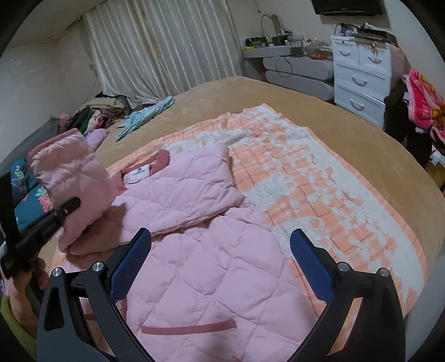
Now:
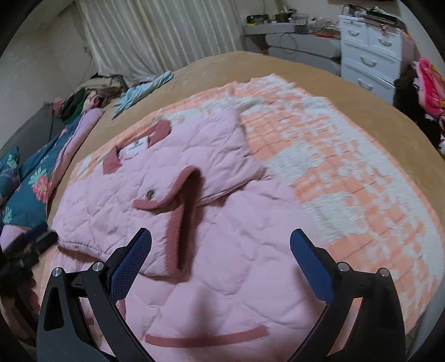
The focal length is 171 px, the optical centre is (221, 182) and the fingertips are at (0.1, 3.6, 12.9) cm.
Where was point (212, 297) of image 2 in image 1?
[195, 296]
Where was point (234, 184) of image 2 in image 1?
[216, 210]
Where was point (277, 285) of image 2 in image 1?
[243, 288]
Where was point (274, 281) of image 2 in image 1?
[242, 285]
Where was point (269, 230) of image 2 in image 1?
[240, 246]
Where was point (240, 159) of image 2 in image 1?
[223, 190]
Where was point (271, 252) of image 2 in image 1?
[240, 264]
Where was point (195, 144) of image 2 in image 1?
[188, 176]
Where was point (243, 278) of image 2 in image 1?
[219, 282]
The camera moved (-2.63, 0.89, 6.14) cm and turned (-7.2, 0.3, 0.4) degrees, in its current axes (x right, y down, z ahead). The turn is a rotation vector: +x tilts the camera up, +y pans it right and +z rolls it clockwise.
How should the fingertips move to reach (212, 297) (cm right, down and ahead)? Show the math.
In image 1: (195, 296)
Lens distortion: too large to triangulate
Depth by eye ≈ 15.0 cm
Right of the camera ≈ -0.9 cm
Down from the camera ≈ 12.0 cm
From the fingertips = (right, down, depth) - fingertips = (-0.9, 12.0, 15.0) - (0.1, 3.6, 12.9) = (-1.0, 8.4, 2.1) cm
Between the fingers? no
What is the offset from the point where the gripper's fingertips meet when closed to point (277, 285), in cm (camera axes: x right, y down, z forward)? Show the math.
In image 1: (243, 288)
Lens distortion: too large to triangulate
Depth by eye ≈ 13.6 cm
Right of the camera ≈ 5.4 cm
Down from the camera ≈ 9.9 cm
From the fingertips = (right, down, depth) - fingertips = (5.4, 9.9, 13.6) - (0.1, 3.6, 12.9) = (5.3, 6.3, 0.7) cm
Between the fingers? no
